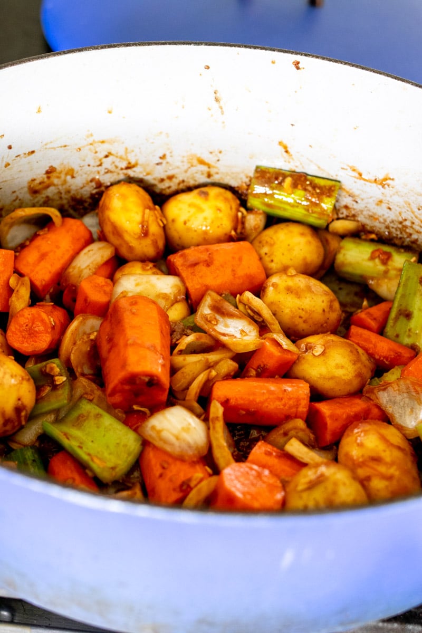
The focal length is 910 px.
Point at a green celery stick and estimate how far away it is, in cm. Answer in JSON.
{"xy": [97, 440], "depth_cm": 42.4}
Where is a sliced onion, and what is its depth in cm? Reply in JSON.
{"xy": [219, 437], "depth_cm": 42.2}
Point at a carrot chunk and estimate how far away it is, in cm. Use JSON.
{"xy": [135, 352], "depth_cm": 42.4}
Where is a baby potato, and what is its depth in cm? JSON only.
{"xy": [332, 365], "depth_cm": 46.3}
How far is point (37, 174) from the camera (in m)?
0.536
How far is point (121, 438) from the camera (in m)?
0.424
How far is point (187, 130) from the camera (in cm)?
54.0
